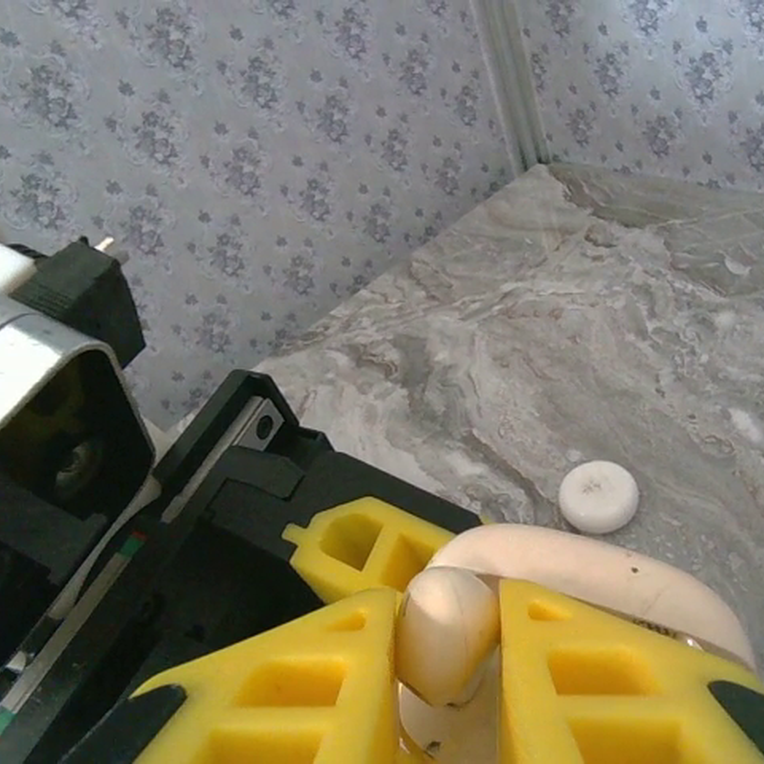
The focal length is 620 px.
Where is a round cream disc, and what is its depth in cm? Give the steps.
Position in the image: (599, 497)
Edge pixels: (571, 470), (625, 524)
Size in the image = √((625 - 571)² + (524 - 470)²) = 76 px
True size ≈ 4.7 cm
Distance from the camera = focal length · true size / size in the image = 620 · 4.7 / 76 = 38.3 cm
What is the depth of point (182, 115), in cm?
58.2
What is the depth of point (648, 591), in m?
0.093
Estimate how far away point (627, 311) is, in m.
0.532
